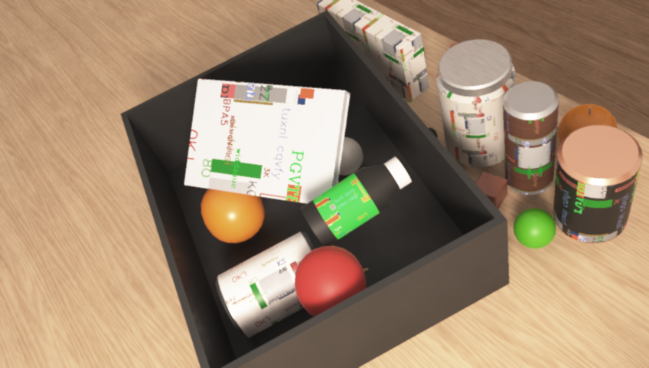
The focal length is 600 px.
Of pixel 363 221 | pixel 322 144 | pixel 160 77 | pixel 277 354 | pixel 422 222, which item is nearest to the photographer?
pixel 277 354

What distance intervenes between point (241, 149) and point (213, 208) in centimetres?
7.8

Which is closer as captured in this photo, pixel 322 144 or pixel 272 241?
pixel 322 144

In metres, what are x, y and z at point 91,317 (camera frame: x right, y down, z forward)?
(-0.286, 0.163, 0.740)

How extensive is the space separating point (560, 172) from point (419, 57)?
0.893ft

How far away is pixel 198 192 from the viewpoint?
817 mm

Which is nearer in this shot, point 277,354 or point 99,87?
point 277,354

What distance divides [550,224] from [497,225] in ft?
0.369

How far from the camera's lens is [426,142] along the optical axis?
2.071ft

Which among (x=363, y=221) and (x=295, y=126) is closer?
(x=363, y=221)

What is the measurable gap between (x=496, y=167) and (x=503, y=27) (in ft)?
4.130

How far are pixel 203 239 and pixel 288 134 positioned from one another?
201mm

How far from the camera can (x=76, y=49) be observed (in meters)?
1.120

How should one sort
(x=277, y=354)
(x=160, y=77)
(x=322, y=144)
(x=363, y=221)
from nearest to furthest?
(x=277, y=354), (x=363, y=221), (x=322, y=144), (x=160, y=77)

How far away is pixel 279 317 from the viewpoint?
63.4 centimetres

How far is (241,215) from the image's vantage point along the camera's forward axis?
0.694 metres

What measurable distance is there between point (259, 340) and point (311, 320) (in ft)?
0.505

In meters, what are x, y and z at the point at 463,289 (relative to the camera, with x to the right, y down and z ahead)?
(0.137, 0.104, 0.595)

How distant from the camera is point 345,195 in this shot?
58.3 centimetres

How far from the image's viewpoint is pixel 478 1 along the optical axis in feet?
6.382

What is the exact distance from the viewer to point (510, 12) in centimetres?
187.7

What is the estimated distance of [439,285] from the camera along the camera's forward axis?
0.569 metres

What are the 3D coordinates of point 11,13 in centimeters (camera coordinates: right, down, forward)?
(-65.8, -35.8, 127.0)
